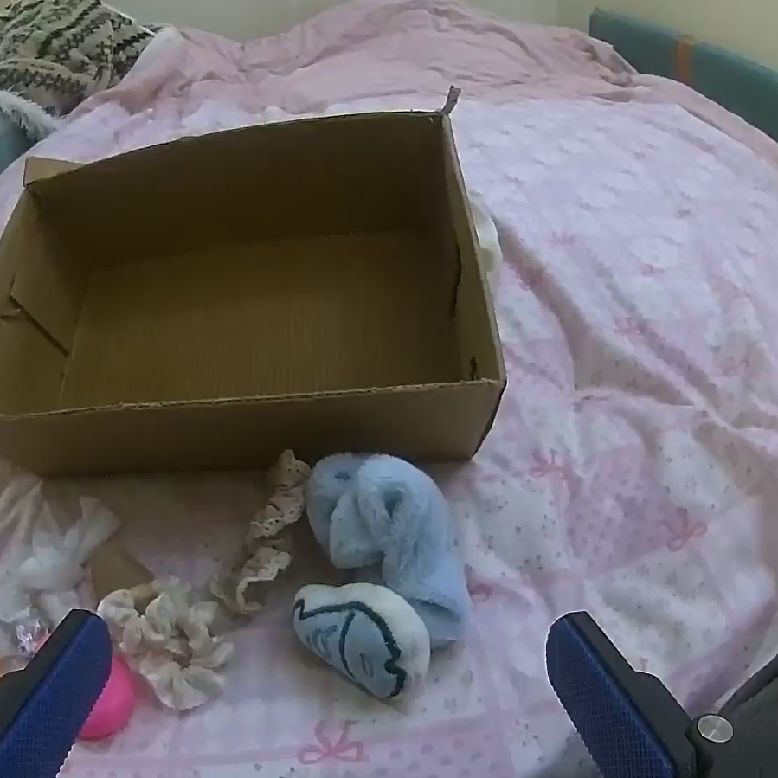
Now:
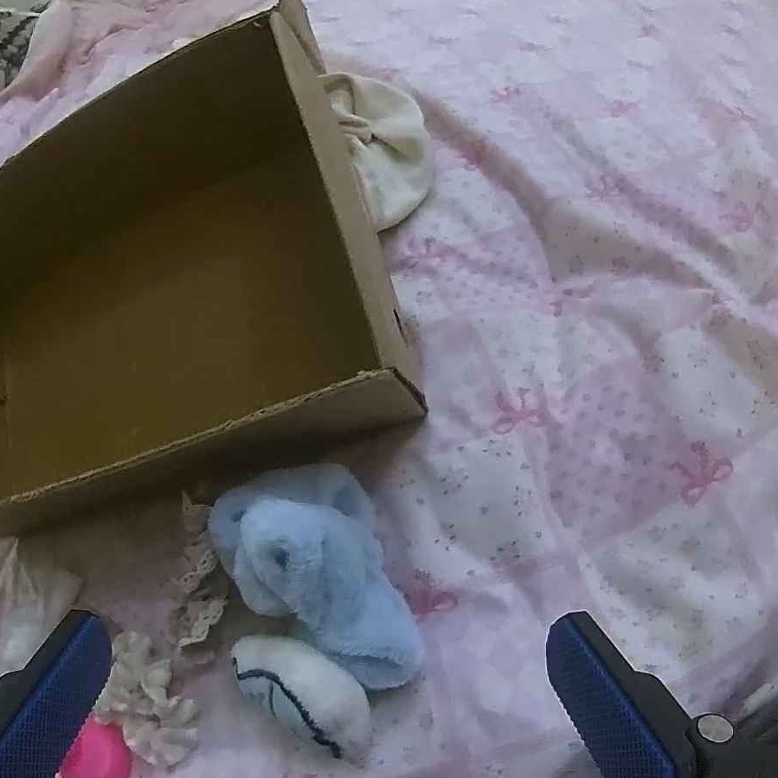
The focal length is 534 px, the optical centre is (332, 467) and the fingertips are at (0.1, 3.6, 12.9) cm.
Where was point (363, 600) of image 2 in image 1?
[440, 560]
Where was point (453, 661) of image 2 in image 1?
[488, 636]
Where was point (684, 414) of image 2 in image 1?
[674, 488]
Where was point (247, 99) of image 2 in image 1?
[388, 174]
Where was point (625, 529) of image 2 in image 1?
[620, 565]
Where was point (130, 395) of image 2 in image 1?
[209, 380]
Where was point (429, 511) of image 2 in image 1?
[474, 523]
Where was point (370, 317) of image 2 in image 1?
[470, 353]
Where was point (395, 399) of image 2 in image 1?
[475, 420]
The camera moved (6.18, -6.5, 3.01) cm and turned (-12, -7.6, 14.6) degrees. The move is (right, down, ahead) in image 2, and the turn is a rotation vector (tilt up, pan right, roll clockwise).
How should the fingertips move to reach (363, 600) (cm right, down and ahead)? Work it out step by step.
Same point in image 1: (440, 560)
Lens distortion: small
Without the rotation = (440, 560) rotated by (12, 7.6, -14.6) degrees = (521, 409)
Parallax in y = 409 - 600 = -191 px
Pixels from centre = 409 - 467 = -58 px
Depth = (focal length * move down - pixels from centre * move ahead) / parallax = (534 * (-6.5) - (-58) * 3.01) / (-191) = (-3471 - (-174.58)) / (-191) = -3296.42 / (-191) = 17.3 cm
Right of the camera = (x - centre x) * depth / focal length = (363 - 332) * 17.3 / 534 = 1.0 cm
Down from the camera = (y - centre y) * depth / focal length = (600 - 467) * 17.3 / 534 = 4.3 cm
From the fingertips = (right, down, depth) - fingertips = (1.0, 4.3, 17.3) - (0.1, 3.6, 12.9) = (0.9, 0.7, 4.4) cm
Between the fingers? no
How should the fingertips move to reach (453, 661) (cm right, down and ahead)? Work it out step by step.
Same point in image 1: (488, 636)
Lens distortion: small
Without the rotation = (488, 636) rotated by (12, 7.6, -14.6) degrees = (586, 472)
Parallax in y = 472 - 661 = -189 px
Pixels from centre = 472 - 467 = 5 px
Depth = (focal length * move down - pixels from centre * move ahead) / parallax = (534 * (-6.5) - 5 * 3.01) / (-189) = (-3471 - 15.05) / (-189) = -3486.05 / (-189) = 18.4 cm
Right of the camera: about 4.4 cm
Down from the camera: about 7.2 cm
From the fingertips = (right, down, depth) - fingertips = (4.4, 7.2, 18.4) - (0.1, 3.6, 12.9) = (4.3, 3.6, 5.5) cm
Between the fingers? no
